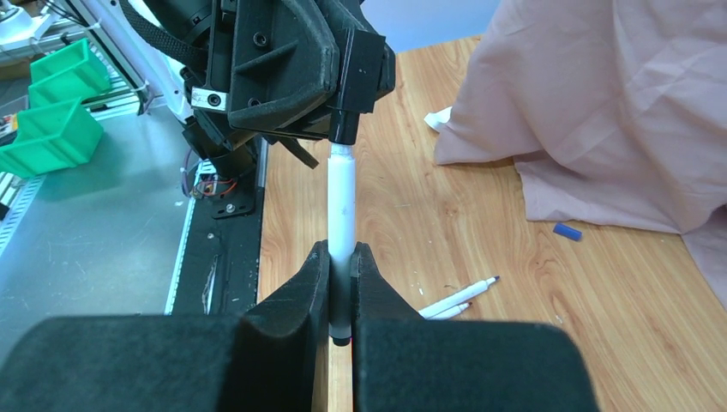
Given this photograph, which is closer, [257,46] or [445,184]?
[257,46]

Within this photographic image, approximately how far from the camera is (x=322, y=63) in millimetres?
110

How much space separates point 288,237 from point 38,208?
0.513 metres

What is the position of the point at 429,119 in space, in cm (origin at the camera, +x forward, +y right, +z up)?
(58.8, 11.1, 13.4)

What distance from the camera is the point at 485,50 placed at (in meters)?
0.379

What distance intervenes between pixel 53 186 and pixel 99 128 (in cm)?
14.9

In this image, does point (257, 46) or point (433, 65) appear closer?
point (257, 46)

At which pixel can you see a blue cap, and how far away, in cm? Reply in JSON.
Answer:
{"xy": [567, 231], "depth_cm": 44.9}

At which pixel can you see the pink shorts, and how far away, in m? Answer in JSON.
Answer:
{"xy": [617, 112], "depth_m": 0.378}

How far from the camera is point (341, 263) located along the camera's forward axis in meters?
0.116

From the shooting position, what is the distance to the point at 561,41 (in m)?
0.347

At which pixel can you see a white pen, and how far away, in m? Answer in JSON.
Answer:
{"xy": [343, 202], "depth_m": 0.120}

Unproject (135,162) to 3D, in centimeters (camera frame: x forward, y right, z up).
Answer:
(70.1, -43.1, 7.8)

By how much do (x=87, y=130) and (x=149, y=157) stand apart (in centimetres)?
16.2

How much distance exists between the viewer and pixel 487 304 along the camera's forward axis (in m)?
0.423

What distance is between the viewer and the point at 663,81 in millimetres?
310

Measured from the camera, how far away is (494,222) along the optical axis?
0.484 metres

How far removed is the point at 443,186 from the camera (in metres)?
0.534

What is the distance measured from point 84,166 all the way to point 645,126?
90.0cm

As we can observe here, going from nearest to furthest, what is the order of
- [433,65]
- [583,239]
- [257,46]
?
[257,46] < [583,239] < [433,65]
